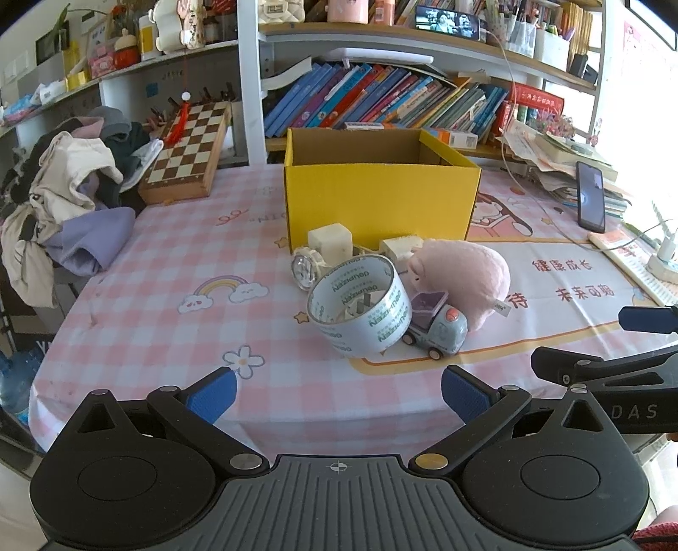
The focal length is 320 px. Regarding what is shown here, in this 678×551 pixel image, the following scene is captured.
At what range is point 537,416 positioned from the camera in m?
0.077

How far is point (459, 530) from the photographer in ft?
0.129

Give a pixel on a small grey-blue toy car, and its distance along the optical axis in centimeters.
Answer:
(439, 333), 26.4 centimeters

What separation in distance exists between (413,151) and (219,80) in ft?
2.147

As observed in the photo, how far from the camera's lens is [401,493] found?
0.050 metres

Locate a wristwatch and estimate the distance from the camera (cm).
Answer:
(304,268), 32.9 cm

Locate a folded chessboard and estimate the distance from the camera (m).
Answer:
[187,157], 0.524 m

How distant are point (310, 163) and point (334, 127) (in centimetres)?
26.1

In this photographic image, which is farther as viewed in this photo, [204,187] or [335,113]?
[335,113]

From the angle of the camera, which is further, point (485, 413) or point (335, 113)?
point (335, 113)

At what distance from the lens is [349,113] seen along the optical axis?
681 millimetres

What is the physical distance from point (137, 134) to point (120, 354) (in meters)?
0.572

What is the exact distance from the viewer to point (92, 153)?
38.9 cm

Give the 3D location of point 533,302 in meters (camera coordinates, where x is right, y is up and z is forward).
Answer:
(0.237, -0.013, 0.337)

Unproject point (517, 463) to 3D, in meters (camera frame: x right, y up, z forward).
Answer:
(0.038, -0.037, 0.053)

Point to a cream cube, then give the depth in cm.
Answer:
(331,246), 33.6 cm

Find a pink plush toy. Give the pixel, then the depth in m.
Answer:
[464, 276], 0.276 m

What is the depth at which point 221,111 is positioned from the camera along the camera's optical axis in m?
0.588

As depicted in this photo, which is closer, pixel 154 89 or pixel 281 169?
pixel 281 169

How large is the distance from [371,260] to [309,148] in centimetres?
31.6

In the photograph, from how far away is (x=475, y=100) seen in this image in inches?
26.16

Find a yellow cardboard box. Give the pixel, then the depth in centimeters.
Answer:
[379, 199], 35.5 centimeters

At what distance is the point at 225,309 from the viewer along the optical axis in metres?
0.322
